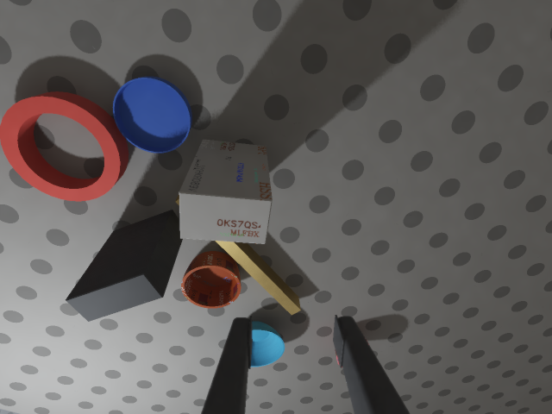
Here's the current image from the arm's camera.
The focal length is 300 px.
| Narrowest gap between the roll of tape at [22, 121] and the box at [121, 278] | 5.1 centimeters |
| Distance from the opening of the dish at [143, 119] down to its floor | 1.1 centimeters |
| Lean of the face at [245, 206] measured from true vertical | 90 deg |
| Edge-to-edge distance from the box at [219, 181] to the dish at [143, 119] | 1.5 centimeters |
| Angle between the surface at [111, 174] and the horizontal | 0 deg |
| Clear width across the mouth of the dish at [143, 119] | 6.8 centimeters |
